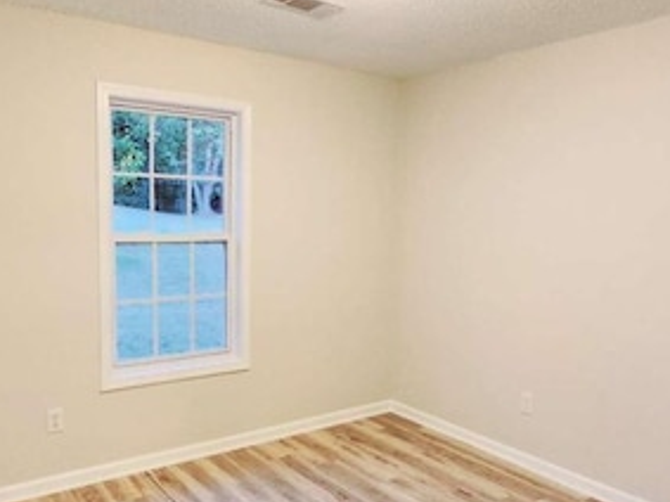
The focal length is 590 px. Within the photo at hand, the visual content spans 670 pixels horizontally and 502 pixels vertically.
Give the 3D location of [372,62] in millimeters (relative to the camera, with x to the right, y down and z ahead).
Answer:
(234, -1210, 3850)

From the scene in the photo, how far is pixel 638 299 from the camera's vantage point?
3.00 meters

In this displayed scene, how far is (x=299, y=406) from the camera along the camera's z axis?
3.97 m

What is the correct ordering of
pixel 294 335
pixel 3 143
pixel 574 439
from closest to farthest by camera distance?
pixel 3 143
pixel 574 439
pixel 294 335

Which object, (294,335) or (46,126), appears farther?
(294,335)

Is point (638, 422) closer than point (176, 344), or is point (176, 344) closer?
point (638, 422)

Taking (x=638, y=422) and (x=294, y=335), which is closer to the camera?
(x=638, y=422)

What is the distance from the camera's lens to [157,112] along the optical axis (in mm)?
3344

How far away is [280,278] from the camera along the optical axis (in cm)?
382

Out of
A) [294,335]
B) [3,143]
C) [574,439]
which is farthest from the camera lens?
[294,335]

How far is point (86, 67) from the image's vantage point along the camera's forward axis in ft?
9.79

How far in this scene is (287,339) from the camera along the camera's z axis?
153 inches

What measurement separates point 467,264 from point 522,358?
2.25 feet

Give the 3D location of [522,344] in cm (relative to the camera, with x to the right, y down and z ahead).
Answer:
(109, 56, 354)

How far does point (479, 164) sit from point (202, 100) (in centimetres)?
174

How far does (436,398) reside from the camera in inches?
162

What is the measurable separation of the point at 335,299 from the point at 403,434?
3.32 feet

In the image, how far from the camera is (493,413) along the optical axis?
3703 millimetres

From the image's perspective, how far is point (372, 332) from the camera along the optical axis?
14.2 feet

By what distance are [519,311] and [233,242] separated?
1776 millimetres

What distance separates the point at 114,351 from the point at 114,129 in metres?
1.23

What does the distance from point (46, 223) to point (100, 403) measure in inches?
39.5

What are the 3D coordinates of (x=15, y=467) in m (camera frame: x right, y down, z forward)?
(-1.60, 1.09, 2.89)
